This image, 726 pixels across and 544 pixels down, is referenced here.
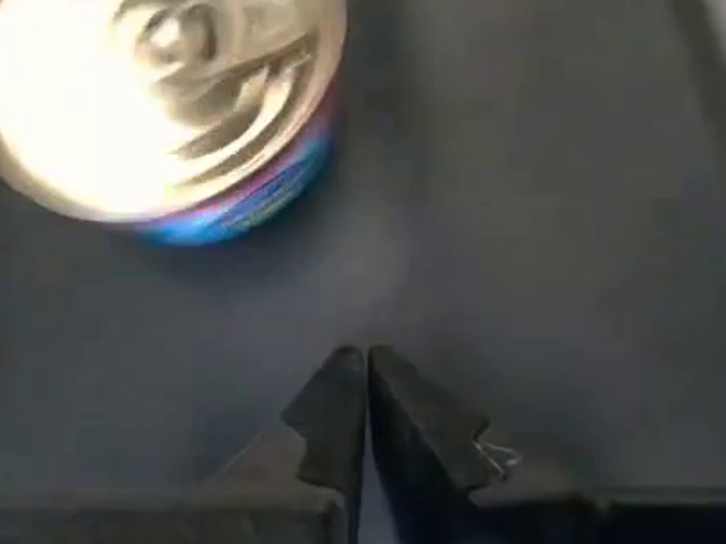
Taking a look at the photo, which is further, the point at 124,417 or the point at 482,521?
the point at 124,417

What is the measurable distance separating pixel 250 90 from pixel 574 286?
0.096 meters

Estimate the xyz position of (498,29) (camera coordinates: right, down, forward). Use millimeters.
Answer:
(39, -71, 173)

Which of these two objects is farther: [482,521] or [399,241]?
[399,241]

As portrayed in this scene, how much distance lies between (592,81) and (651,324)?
69mm

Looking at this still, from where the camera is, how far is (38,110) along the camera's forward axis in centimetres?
11.8

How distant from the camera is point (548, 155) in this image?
16.5 centimetres

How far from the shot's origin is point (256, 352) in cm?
15.5

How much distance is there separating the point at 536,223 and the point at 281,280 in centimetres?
7.1

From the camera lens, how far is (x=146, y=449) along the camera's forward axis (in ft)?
0.492

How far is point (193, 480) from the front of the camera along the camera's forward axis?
0.148 metres

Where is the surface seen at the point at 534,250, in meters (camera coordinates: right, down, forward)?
(0.045, -0.006, 0.159)

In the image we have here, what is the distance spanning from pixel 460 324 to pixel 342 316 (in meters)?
0.031

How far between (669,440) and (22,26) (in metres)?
0.180

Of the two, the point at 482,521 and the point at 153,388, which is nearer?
the point at 482,521

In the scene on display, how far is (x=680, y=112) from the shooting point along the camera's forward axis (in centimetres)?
16.7

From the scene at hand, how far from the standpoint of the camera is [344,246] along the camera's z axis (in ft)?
0.526

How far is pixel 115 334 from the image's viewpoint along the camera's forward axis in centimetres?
15.7

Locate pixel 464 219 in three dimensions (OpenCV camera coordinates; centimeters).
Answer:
(2.7, -1.4, 16.1)

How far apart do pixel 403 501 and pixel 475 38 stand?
0.454ft

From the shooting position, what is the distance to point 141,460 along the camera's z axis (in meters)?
0.149
